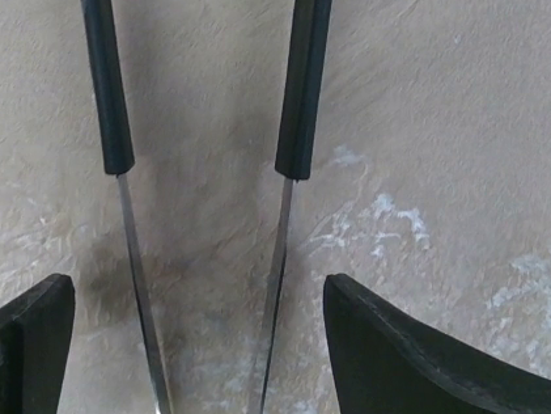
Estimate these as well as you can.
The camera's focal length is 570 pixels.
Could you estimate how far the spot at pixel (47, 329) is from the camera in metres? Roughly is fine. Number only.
0.12
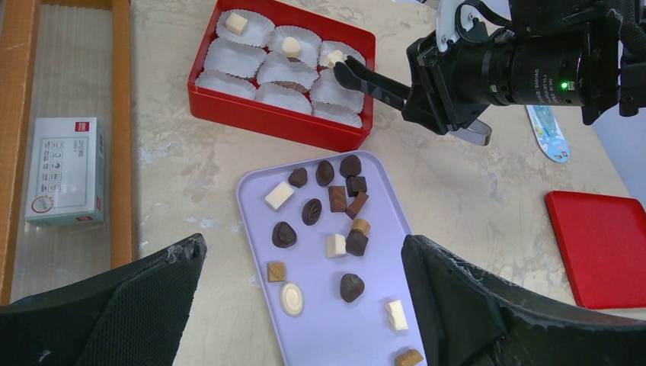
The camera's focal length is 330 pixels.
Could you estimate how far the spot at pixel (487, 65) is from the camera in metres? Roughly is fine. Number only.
0.27
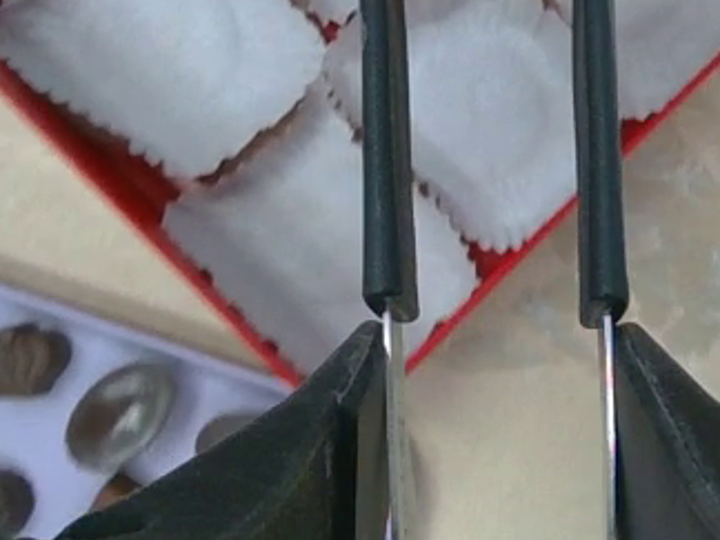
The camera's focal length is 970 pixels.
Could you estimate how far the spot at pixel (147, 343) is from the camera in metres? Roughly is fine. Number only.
0.31
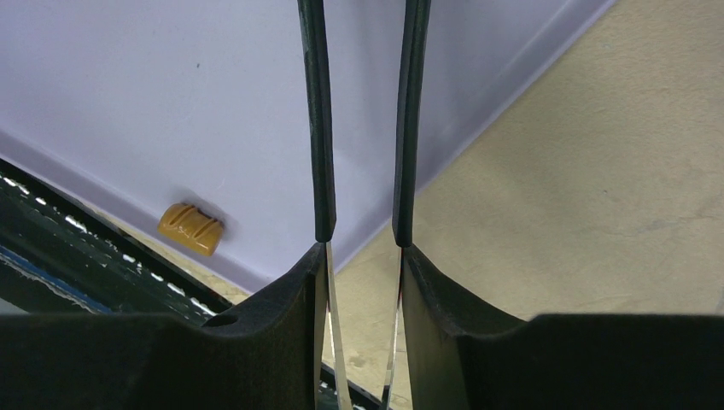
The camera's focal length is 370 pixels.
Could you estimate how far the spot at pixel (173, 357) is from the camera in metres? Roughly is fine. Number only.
0.04
